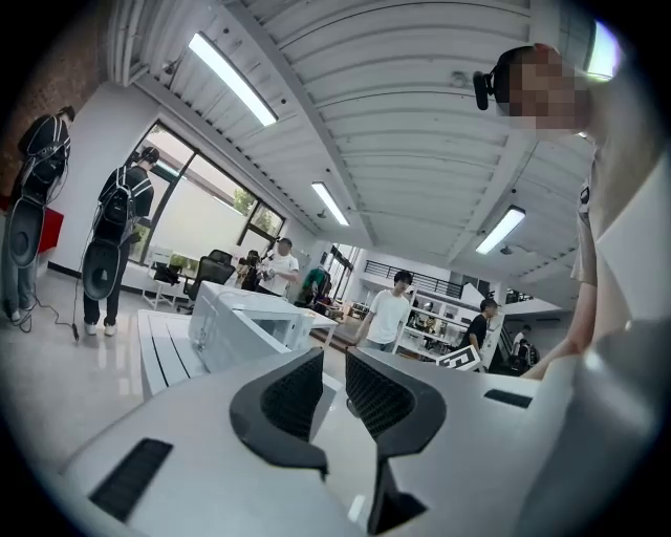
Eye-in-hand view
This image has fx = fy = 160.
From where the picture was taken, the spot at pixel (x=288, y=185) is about 3.07 m away.
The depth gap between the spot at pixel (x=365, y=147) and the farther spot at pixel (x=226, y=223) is 1.29 m.
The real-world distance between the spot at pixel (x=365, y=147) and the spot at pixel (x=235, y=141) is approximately 2.26 m.
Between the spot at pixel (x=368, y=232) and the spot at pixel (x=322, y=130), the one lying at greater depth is the spot at pixel (x=368, y=232).
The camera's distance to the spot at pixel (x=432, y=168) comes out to 1.55 m.
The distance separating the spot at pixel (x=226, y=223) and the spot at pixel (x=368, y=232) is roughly 3.18 m.
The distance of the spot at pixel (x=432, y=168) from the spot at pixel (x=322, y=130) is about 1.38 m.
